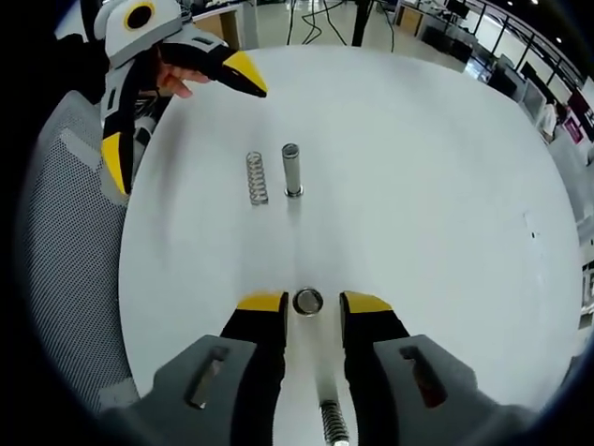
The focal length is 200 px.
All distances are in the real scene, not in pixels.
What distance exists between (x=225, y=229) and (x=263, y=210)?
1.50 inches

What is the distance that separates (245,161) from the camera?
0.195m

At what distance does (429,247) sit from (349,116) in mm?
184

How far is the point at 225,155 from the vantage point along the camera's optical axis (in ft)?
0.656

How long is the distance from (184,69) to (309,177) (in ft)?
0.570

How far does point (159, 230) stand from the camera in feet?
0.546

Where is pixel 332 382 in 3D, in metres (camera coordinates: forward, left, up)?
(0.115, -0.025, -0.124)

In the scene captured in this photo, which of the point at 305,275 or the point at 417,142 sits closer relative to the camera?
the point at 305,275

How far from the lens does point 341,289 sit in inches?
5.72

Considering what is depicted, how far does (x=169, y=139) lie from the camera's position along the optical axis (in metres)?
0.218

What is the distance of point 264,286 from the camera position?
0.148 m

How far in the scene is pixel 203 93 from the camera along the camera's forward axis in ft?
0.858

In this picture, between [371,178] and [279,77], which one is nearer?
[371,178]

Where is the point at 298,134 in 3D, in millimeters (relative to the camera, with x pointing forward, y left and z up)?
(209, -1, 100)

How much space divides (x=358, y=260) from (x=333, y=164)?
0.324 feet

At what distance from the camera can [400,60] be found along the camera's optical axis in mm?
303

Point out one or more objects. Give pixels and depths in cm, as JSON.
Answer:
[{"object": "loose spring", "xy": [256, 177], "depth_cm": 18.4}, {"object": "bare metal pin", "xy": [290, 169], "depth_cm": 13.6}]

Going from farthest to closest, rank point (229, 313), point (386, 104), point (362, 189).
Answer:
1. point (386, 104)
2. point (362, 189)
3. point (229, 313)
